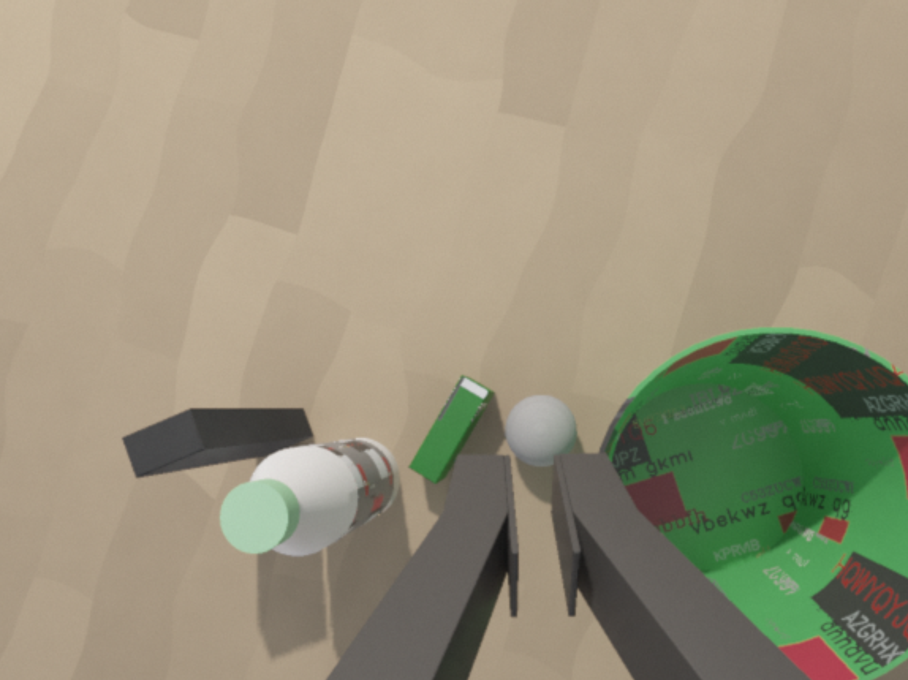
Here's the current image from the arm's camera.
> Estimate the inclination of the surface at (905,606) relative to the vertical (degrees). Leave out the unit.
7
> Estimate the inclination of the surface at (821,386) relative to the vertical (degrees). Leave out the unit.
7
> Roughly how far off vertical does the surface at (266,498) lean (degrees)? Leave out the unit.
90
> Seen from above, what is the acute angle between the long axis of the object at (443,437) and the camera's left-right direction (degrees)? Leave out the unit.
60
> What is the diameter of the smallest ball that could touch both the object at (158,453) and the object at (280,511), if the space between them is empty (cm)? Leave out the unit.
1.5
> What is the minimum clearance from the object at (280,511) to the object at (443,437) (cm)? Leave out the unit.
1.5
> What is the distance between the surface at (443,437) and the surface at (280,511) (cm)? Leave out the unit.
12.6
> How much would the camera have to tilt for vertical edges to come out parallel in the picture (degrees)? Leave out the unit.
79
